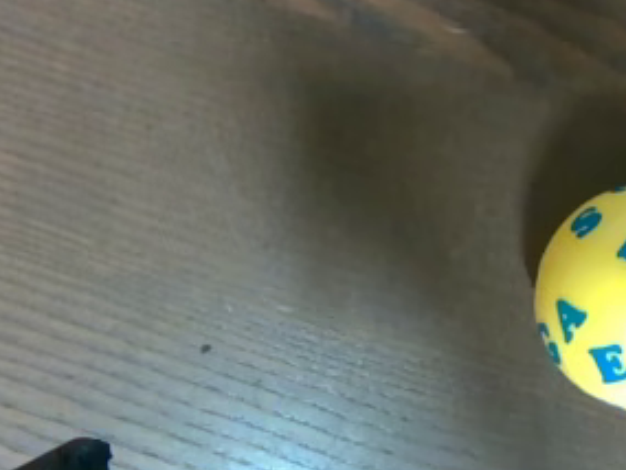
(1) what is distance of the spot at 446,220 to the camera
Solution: The depth of the spot at 446,220 is 23.5 cm.
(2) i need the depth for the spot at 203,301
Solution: The photo places the spot at 203,301 at a depth of 24.2 cm.
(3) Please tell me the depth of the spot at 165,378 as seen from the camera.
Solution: The z-distance from the camera to the spot at 165,378 is 24.2 cm.
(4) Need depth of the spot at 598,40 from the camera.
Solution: The spot at 598,40 is at a depth of 23.4 cm.
